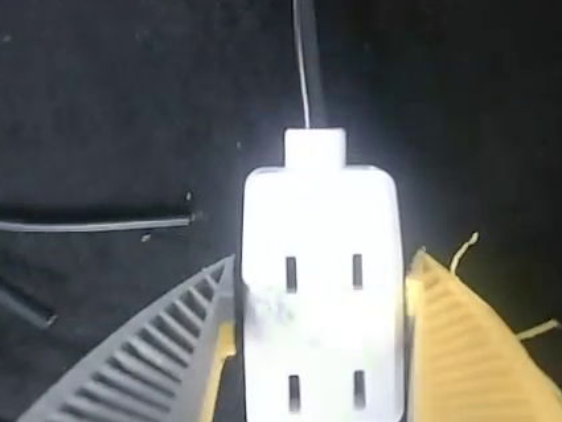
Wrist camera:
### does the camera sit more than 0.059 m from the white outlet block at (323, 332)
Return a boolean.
true

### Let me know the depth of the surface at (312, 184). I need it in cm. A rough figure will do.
12 cm

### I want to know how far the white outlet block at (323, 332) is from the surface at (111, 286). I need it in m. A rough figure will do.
0.08 m

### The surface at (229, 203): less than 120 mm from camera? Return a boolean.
false

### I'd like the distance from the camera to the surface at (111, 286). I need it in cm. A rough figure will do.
17 cm

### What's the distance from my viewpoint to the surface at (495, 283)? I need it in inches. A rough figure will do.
7 in

